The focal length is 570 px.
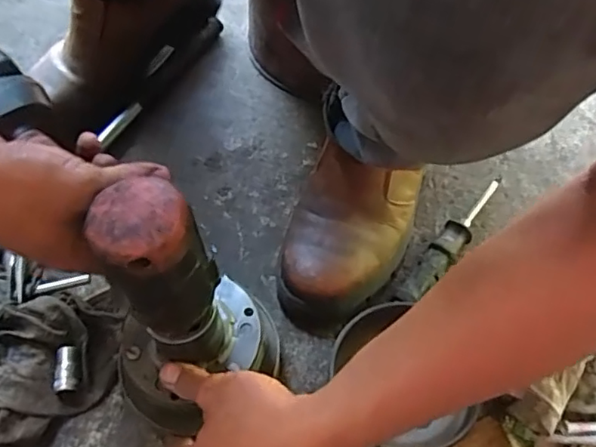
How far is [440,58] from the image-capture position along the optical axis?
0.550 feet

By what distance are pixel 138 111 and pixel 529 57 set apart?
0.568 m

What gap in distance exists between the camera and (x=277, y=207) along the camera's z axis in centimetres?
60.6

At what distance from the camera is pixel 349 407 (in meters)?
0.336

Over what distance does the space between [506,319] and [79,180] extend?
250 millimetres

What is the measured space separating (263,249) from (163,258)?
0.276m

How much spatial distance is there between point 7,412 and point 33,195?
0.820ft

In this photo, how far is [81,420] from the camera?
0.497m

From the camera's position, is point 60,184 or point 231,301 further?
point 231,301

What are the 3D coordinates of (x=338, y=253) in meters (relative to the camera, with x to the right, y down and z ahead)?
(0.037, 0.027, 0.513)

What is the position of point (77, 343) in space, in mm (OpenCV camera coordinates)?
(-200, 109, 519)

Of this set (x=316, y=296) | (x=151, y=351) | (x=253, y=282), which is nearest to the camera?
(x=151, y=351)

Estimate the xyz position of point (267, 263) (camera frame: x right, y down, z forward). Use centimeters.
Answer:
(-3.1, 4.0, 57.3)

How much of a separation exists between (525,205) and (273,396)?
0.378 meters

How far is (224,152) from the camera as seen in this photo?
0.647 metres

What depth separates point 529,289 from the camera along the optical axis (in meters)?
0.300

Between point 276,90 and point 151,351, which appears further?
point 276,90

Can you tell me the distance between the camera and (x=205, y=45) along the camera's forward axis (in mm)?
722

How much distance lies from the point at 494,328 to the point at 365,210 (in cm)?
23.8

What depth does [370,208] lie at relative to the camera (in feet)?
1.734

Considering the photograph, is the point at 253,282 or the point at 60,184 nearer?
the point at 60,184

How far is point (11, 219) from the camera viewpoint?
314 mm

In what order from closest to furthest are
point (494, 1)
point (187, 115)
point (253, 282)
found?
point (494, 1) < point (253, 282) < point (187, 115)
